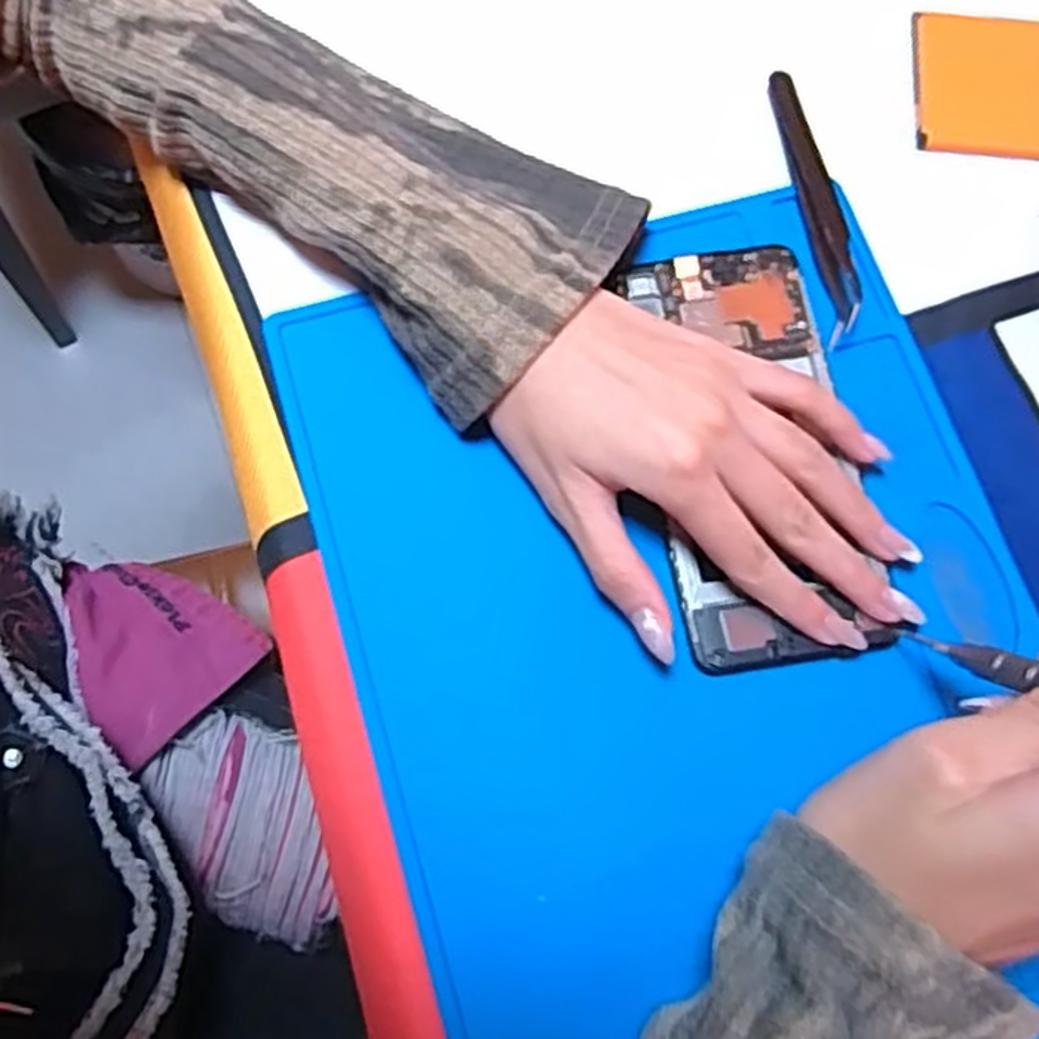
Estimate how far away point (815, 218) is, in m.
0.363
